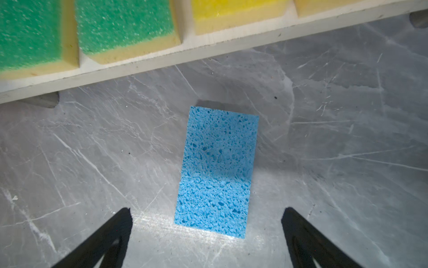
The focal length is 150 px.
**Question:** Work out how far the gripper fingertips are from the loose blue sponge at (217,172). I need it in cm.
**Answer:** 6.6 centimeters

